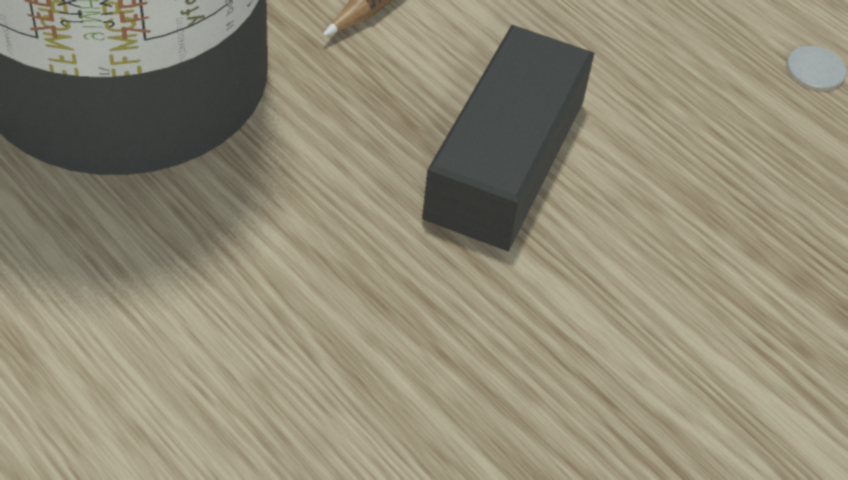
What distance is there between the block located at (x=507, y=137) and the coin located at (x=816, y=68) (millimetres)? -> 122 millimetres.
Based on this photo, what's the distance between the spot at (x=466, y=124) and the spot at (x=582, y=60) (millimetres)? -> 45 millimetres.
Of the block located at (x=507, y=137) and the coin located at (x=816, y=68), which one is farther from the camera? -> The coin.
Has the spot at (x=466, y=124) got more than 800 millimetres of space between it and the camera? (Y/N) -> N.
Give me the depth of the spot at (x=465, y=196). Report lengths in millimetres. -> 380 millimetres.
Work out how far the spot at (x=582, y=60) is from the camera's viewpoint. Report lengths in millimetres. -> 407 millimetres.
